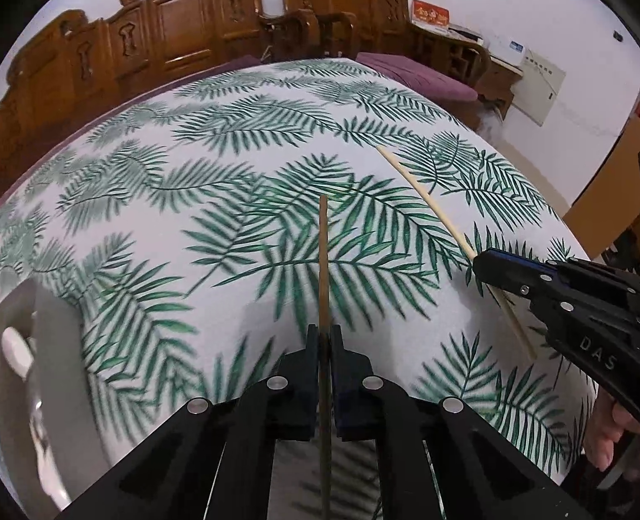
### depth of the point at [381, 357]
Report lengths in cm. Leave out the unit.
14.3

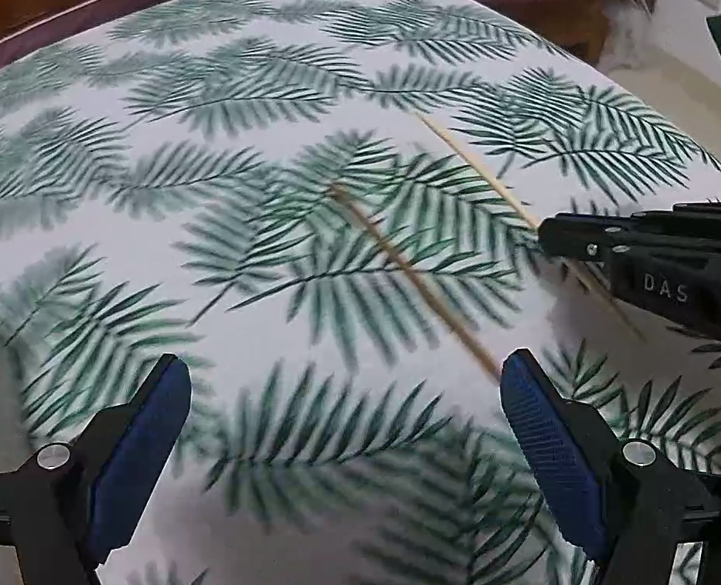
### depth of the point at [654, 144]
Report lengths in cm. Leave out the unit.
32.9

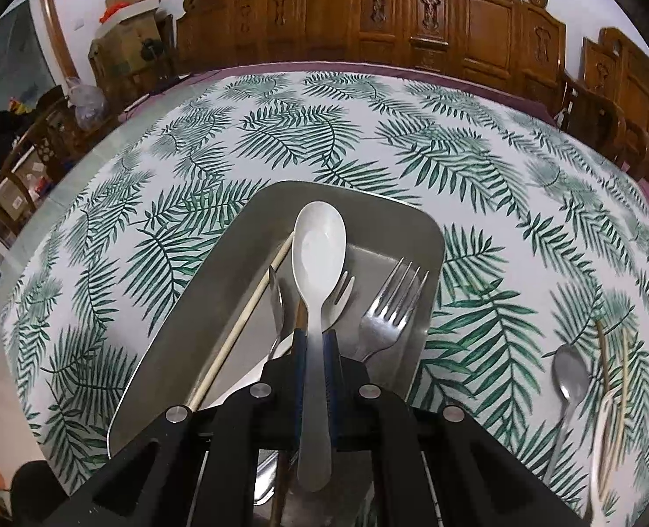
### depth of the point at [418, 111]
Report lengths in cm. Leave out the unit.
34.7

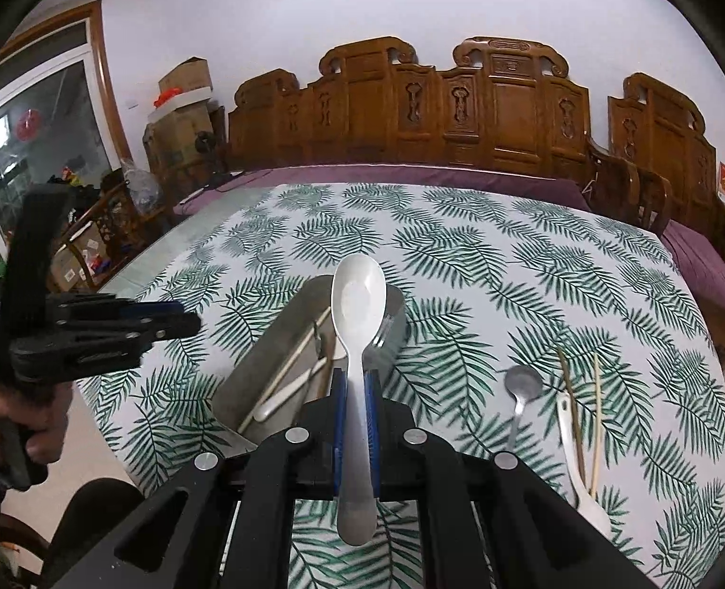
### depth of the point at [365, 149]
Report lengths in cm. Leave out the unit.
133.7

